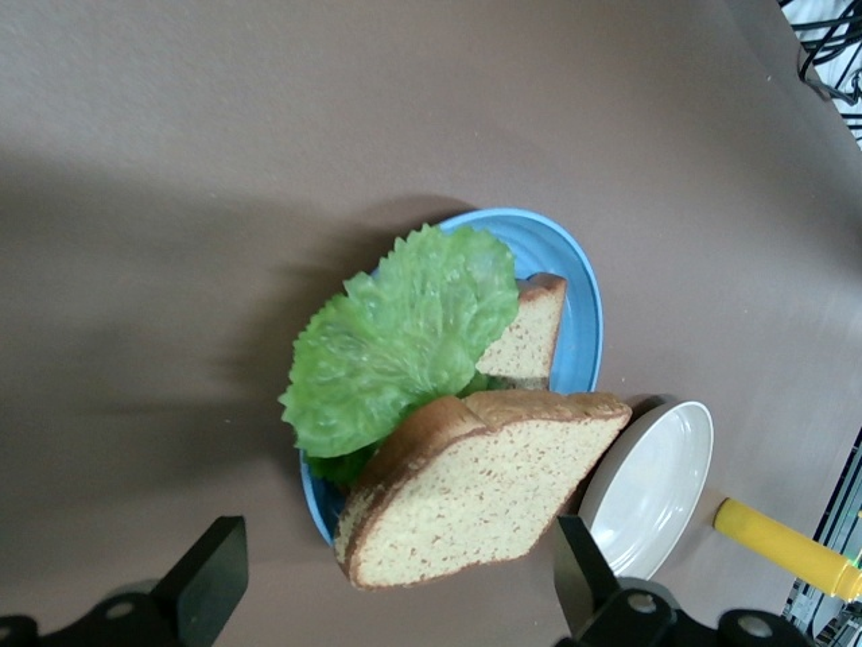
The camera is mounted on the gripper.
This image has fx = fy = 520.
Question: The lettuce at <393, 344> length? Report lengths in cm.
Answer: 10.5 cm.

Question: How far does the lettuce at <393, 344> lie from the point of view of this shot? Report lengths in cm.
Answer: 19.5 cm.

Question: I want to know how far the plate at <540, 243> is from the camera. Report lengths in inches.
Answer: 10.9 in.

